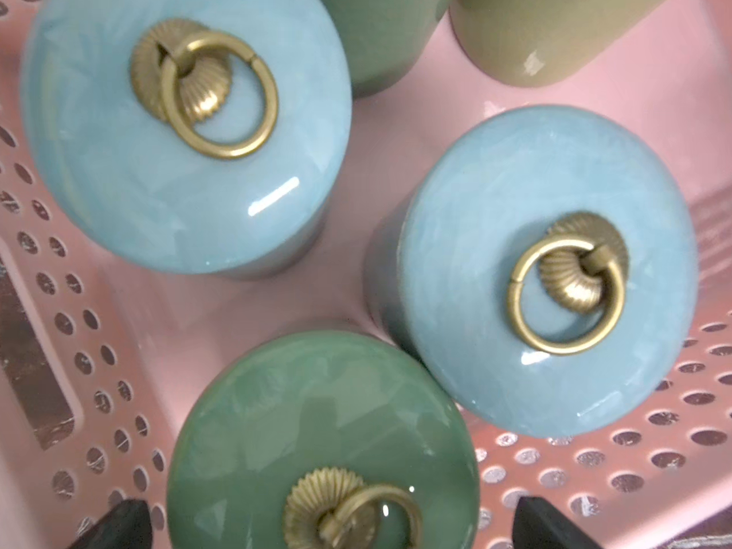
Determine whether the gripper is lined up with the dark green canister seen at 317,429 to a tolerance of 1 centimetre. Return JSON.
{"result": false}
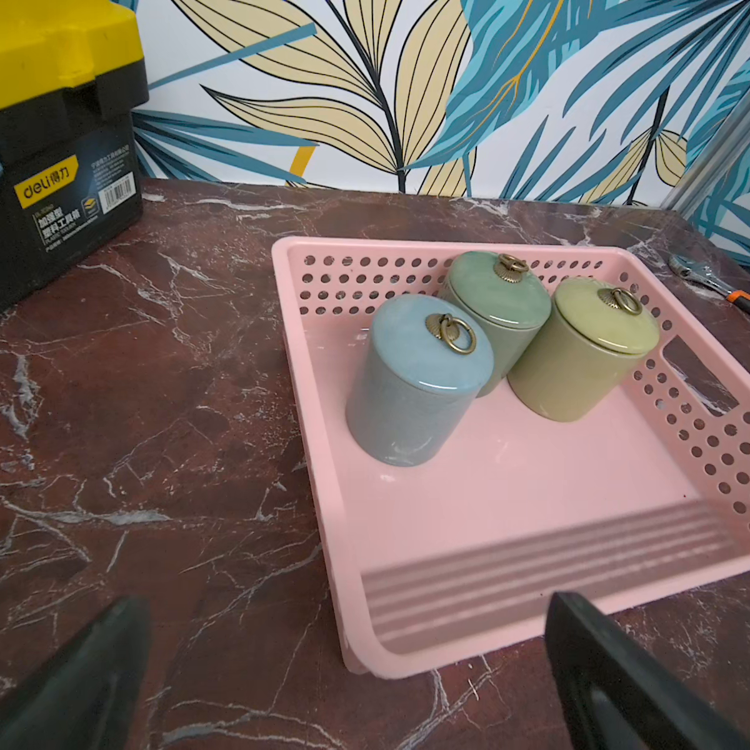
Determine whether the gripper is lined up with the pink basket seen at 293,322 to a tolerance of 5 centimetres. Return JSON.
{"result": true}
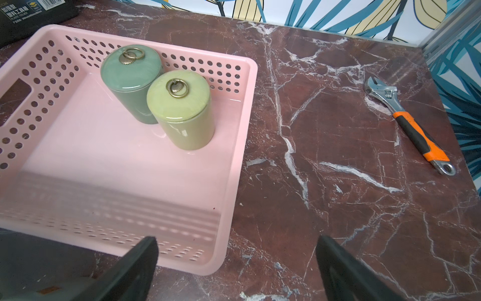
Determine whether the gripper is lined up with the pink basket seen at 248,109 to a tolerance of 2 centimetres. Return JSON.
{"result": false}
